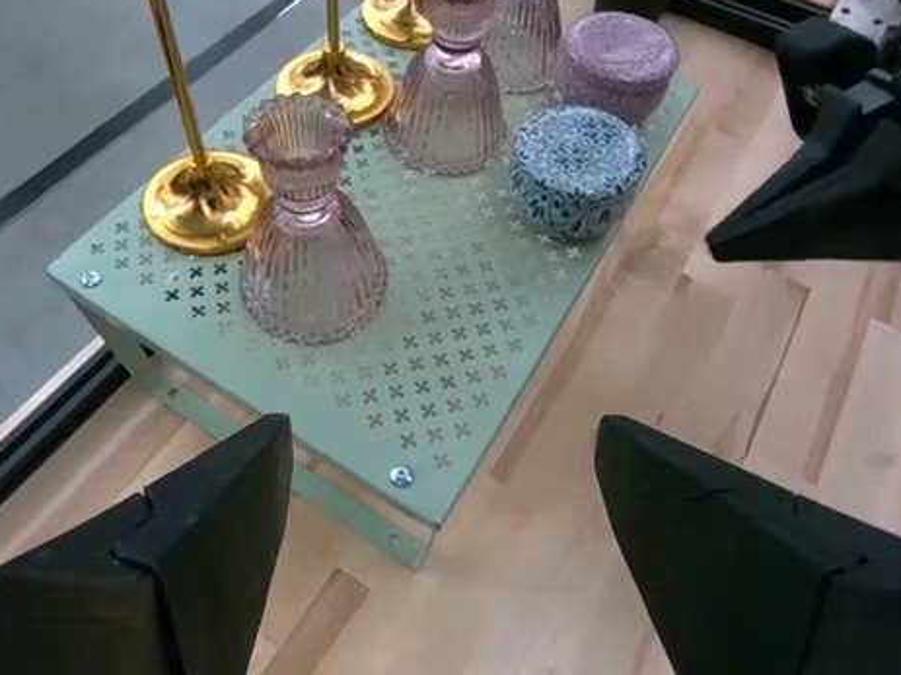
For the small patterned jar at (576, 158), the width is sixty-one millimetres.
The round flower-patterned jar lid at (621, 49) and the small patterned jar at (576, 158) are eighty-eight millimetres apart.
